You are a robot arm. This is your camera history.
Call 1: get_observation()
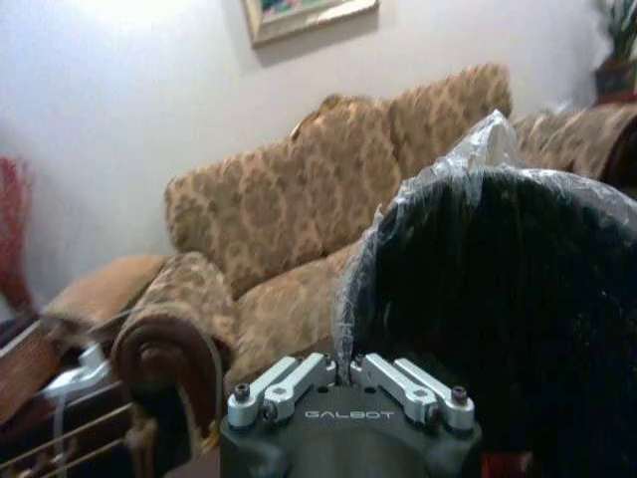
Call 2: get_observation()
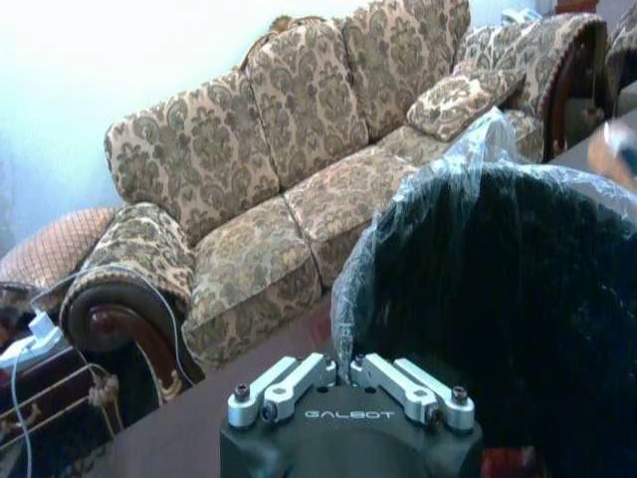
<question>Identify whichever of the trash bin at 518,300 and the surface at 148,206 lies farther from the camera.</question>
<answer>the surface at 148,206</answer>
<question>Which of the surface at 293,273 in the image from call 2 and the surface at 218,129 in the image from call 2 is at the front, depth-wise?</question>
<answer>the surface at 293,273 in the image from call 2</answer>
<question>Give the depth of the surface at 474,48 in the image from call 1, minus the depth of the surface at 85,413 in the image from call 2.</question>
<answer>3.0 feet</answer>
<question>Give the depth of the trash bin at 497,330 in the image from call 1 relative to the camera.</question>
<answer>1.0 feet</answer>
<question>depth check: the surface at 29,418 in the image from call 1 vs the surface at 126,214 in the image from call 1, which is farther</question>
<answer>the surface at 126,214 in the image from call 1</answer>
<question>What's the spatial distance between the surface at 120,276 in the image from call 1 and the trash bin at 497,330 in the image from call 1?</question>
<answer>5.6 feet</answer>
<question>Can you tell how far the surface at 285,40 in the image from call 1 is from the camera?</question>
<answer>6.4 feet</answer>
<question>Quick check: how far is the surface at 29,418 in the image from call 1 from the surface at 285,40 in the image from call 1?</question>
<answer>5.9 feet</answer>
